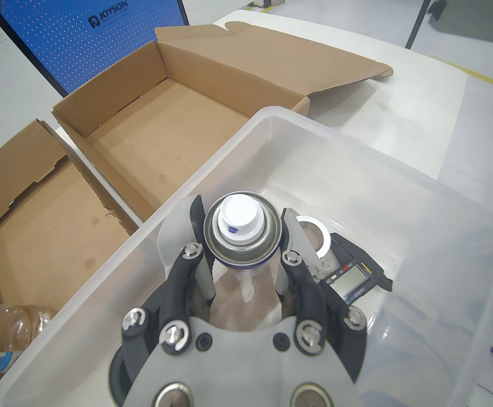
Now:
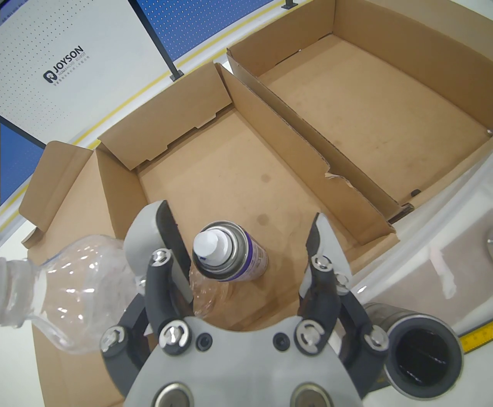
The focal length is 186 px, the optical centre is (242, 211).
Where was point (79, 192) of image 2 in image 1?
out of view
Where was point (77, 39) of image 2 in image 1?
out of view
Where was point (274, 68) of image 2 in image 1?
[117, 115]
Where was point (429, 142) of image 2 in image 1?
hidden
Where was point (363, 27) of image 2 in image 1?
[183, 72]
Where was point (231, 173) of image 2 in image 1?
[66, 222]
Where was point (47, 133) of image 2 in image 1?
out of view
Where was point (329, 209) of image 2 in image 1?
hidden
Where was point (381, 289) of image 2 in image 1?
hidden
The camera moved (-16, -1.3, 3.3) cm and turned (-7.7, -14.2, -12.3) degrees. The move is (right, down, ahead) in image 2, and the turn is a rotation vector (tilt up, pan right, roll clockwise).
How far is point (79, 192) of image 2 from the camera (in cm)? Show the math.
In image 1: out of view, so can't triangulate
Depth by eye ≈ 26.4 cm
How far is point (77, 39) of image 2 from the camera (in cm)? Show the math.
In image 1: out of view, so can't triangulate
Depth by eye ≈ 130.6 cm
